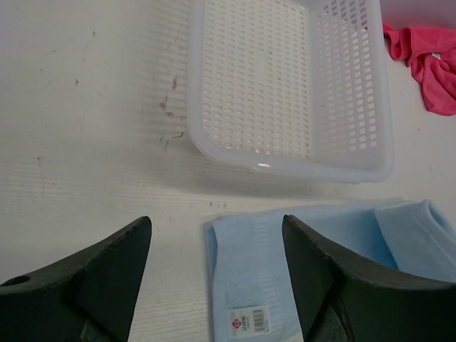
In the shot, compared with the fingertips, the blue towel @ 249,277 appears lower.
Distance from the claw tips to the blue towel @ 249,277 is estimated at 8.6 inches.
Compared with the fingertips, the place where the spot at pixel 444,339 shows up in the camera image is lower.
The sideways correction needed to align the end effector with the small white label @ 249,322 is 1.1 inches to the right.
